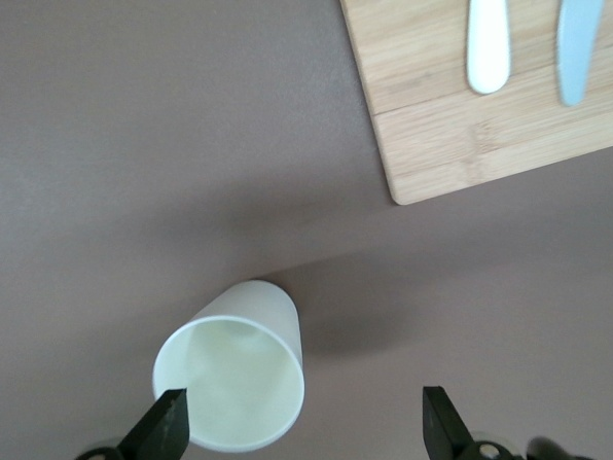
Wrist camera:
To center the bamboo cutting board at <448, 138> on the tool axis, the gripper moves 0.079 meters to the right and 0.115 meters up.
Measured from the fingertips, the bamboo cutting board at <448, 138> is 0.160 meters away.
